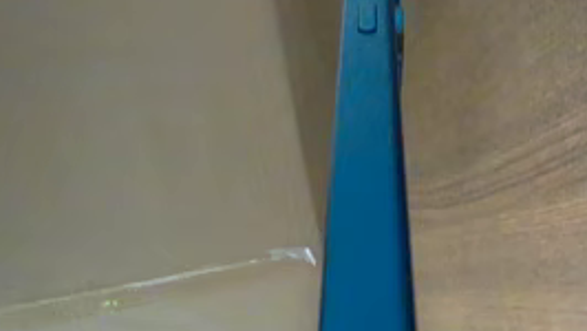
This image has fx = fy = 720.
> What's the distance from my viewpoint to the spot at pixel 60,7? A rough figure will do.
around 85 centimetres
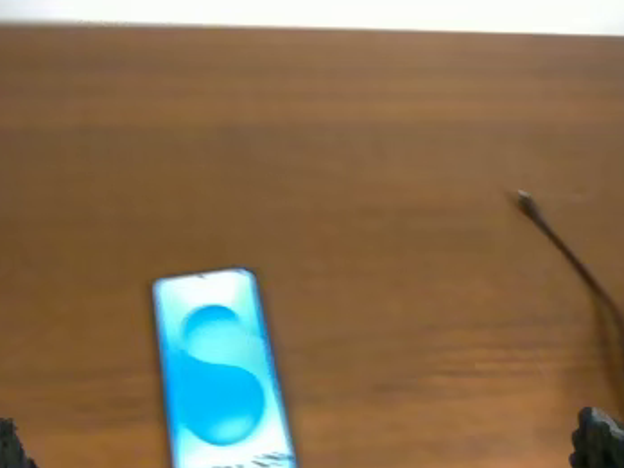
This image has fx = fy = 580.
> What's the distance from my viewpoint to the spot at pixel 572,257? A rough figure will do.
around 51 centimetres
